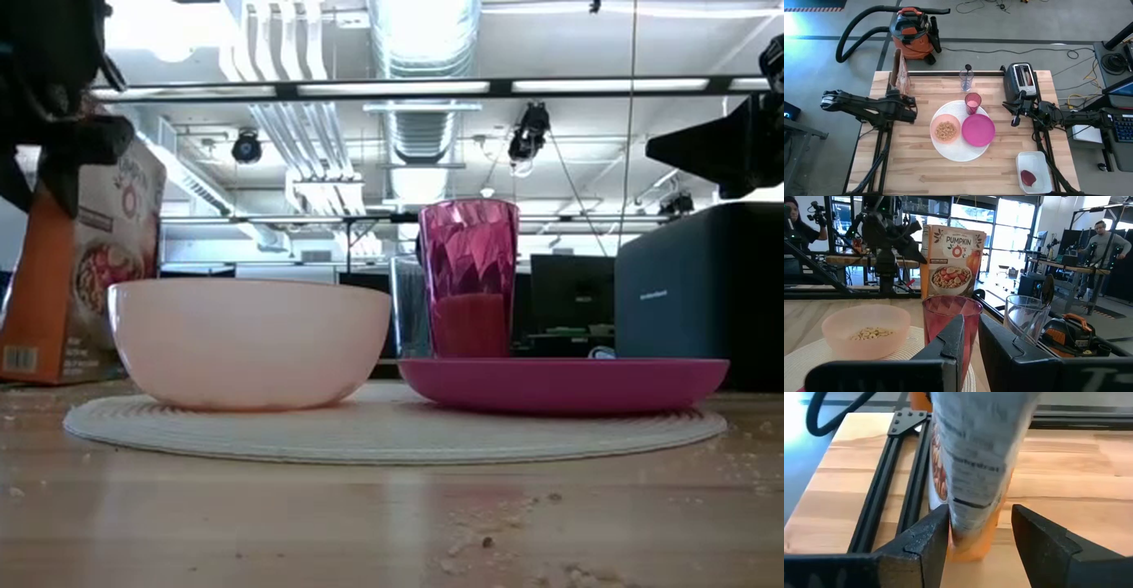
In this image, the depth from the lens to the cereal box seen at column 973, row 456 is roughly 2.6 in.
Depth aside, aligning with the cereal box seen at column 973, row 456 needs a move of 0.3 in to the left and 1.5 in up.
